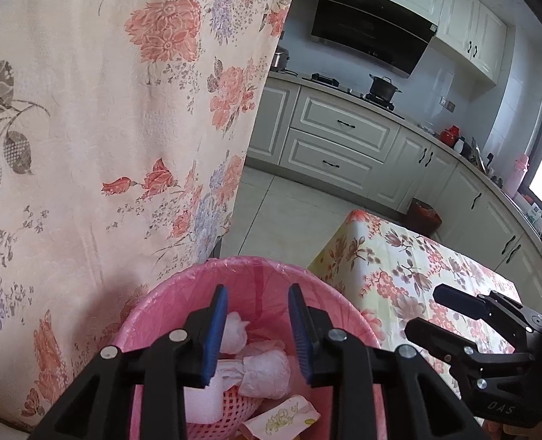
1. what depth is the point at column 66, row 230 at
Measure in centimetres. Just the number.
12.8
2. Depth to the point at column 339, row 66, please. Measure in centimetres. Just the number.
163.9
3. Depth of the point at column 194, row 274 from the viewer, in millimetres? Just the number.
207
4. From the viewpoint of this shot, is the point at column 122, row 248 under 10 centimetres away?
no
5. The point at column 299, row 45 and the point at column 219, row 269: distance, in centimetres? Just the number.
210.5
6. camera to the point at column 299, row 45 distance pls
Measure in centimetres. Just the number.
160.4
